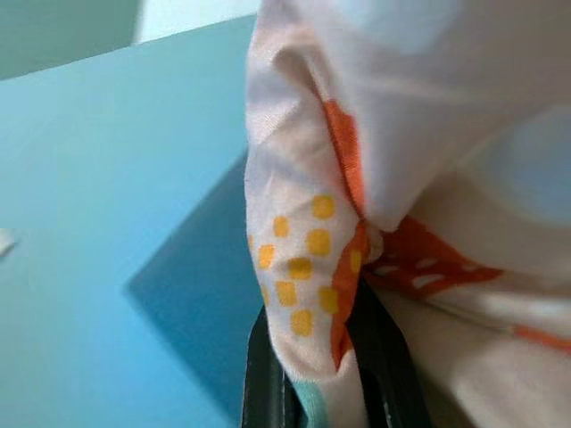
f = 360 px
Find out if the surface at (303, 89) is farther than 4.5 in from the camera No.
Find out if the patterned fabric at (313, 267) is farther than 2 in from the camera Yes.
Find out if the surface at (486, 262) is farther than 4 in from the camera No.
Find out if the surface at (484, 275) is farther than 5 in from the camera No.
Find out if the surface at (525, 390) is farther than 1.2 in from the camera Yes.
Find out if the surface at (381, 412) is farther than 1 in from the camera Yes.
